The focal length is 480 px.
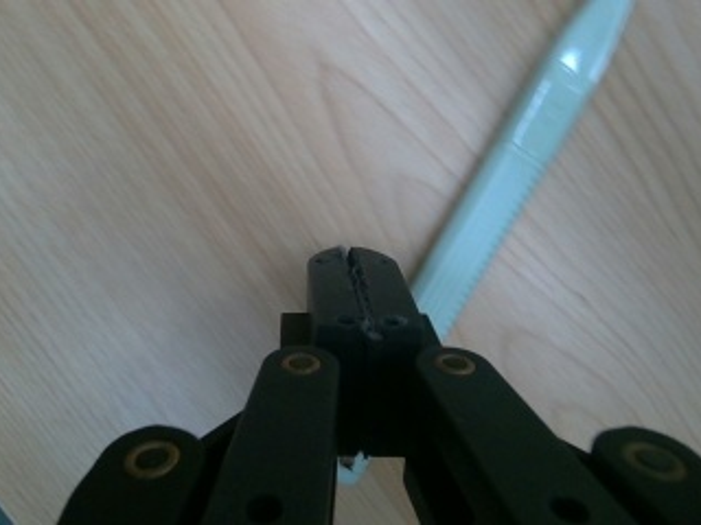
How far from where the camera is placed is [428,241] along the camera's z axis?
13.8cm

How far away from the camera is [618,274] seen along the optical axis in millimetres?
143

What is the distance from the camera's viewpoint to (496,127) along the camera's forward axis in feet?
0.44

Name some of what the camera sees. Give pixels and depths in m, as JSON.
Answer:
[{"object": "pale plastic knife", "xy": [513, 143], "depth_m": 0.131}]

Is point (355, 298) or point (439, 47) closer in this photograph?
point (355, 298)

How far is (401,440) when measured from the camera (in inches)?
3.19

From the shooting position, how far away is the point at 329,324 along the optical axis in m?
0.08

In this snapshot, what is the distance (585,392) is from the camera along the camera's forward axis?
0.488 feet

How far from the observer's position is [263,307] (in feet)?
0.46

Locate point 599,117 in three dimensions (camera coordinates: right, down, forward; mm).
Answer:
(67, -39, 134)

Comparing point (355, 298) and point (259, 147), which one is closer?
point (355, 298)

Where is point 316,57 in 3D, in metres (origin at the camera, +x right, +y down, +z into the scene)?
(-0.009, -0.055, 0.127)

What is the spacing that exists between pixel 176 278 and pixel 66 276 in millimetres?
33

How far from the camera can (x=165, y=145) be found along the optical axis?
0.423 ft

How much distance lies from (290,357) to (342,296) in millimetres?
19

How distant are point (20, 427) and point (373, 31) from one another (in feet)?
0.53
